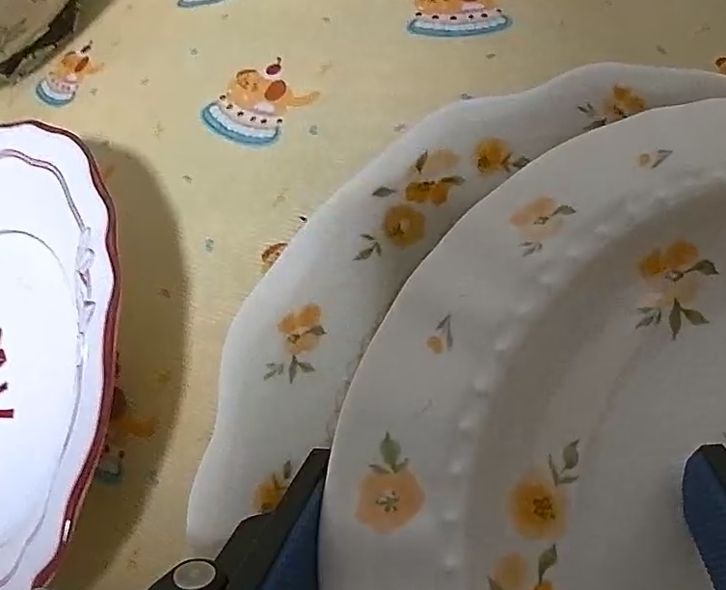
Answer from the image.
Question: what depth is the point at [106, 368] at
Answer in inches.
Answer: about 5.3 inches

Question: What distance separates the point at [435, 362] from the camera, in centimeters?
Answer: about 11.0 centimeters

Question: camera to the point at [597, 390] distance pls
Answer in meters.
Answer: about 0.120 meters

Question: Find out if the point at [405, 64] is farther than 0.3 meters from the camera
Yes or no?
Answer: no

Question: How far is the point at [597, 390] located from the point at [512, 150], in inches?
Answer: about 2.2 inches

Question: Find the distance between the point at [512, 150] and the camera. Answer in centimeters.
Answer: about 12.6 centimeters

